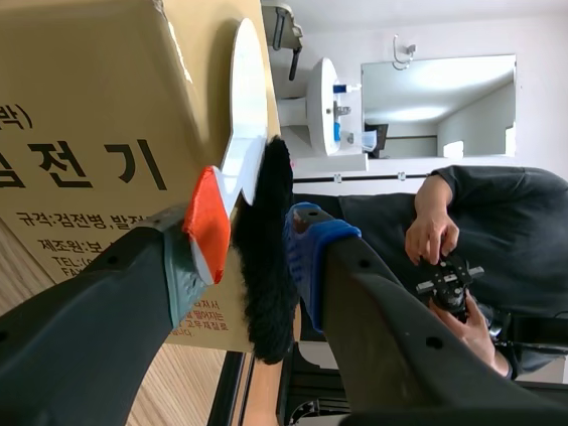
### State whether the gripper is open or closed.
The gripper is open, with a visible gap between its fingers.

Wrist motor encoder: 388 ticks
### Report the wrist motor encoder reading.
388 ticks

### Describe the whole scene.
A gripper with dark fingers reaches toward a tan cardboard box printed with Korean text, with a black fuzzy item and a flat white item beside it. A wooden surface lies below. In the background are a white sink, a wall mirror and a person in dark clothing holding a small dark device.

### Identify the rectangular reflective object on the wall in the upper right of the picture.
It is a mirror.

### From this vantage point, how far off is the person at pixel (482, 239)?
~93.7cm

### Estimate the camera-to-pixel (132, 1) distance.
~9.4cm

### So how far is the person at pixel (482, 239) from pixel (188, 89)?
~97.3cm

